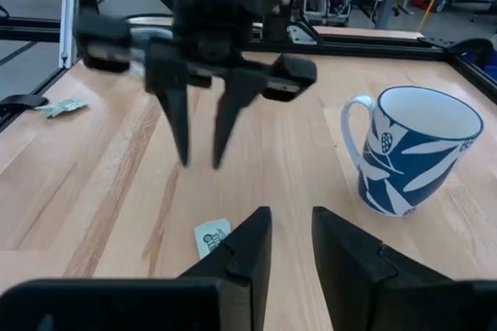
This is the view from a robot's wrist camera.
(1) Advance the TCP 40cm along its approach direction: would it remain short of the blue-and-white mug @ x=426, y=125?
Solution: No
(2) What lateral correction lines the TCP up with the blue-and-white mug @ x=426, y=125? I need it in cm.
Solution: right: 14.1
